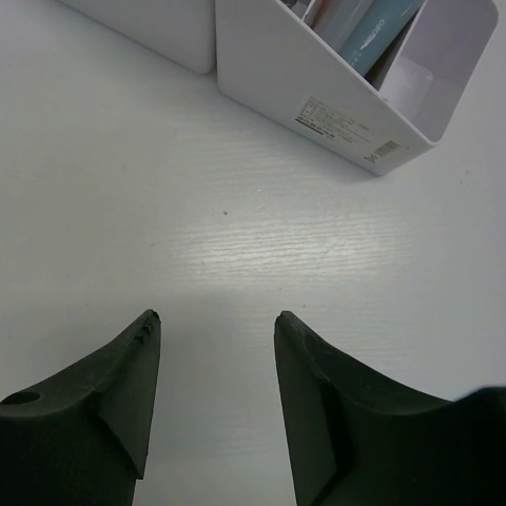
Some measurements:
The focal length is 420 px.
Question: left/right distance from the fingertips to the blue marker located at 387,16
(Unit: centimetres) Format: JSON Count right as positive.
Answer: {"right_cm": 8.9}

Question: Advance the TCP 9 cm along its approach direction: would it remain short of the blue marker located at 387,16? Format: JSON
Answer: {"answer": true}

